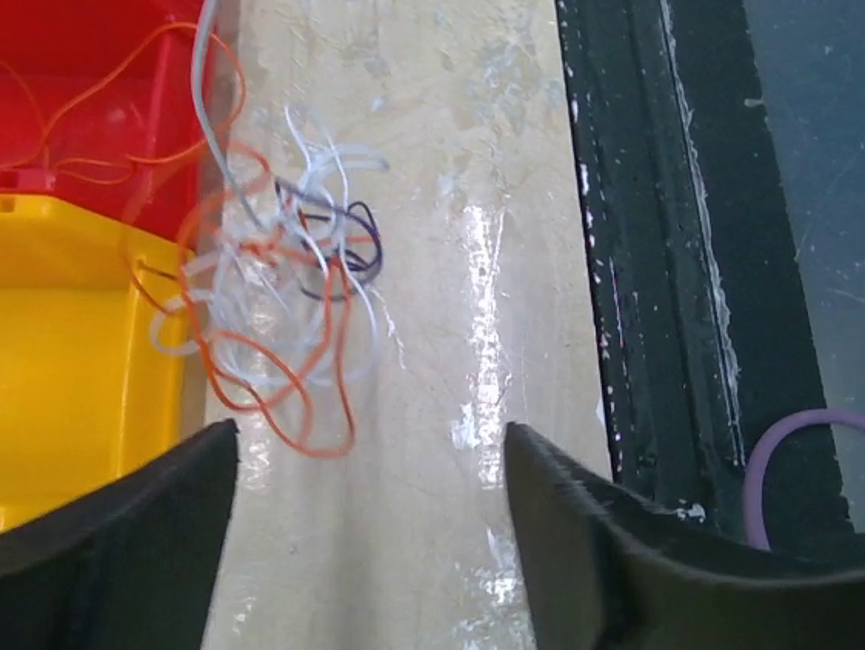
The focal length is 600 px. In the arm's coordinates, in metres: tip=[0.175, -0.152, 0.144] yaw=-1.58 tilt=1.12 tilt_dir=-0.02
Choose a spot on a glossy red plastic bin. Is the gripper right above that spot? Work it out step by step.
Glossy red plastic bin: pixel (59, 23)
Spot straight below the gripper: (370, 472)
Gap right in the image ≈ -0.152 m
Gap up in the image ≈ 0.206 m
Image right, in the arm's axes = (cos(yaw), sin(yaw)) = (cos(-1.58), sin(-1.58)) = (-0.009, -1.000)
Image up, in the arm's axes = (-sin(yaw), cos(yaw)) = (1.000, -0.009)
Move = gap right * image right + gap up * image up = -0.152 * (-0.009, -1.000) + 0.206 * (1.000, -0.009) = (0.207, 0.150) m
Target = tip + move = (0.175, -0.152) + (0.207, 0.150) = (0.382, -0.002) m
Length of the move = sqrt(0.207^2 + 0.150^2) = 0.256 m
Lined up (within 0.02 m)? 0.256 >= 0.02, so no
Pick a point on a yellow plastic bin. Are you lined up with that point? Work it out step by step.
Yellow plastic bin: pixel (39, 390)
Spot straight below the gripper: (370, 472)
Gap right in the image ≈ -0.155 m
Gap up in the image ≈ 0.036 m
Image right, in the arm's axes = (cos(yaw), sin(yaw)) = (cos(-1.58), sin(-1.58)) = (-0.009, -1.000)
Image up, in the arm's axes = (-sin(yaw), cos(yaw)) = (1.000, -0.009)
Move = gap right * image right + gap up * image up = -0.155 * (-0.009, -1.000) + 0.036 * (1.000, -0.009) = (0.037, 0.155) m
Target = tip + move = (0.175, -0.152) + (0.037, 0.155) = (0.212, 0.003) m
Length of the move = sqrt(0.037^2 + 0.155^2) = 0.159 m
Lined up (within 0.02 m)? 0.159 >= 0.02, so no
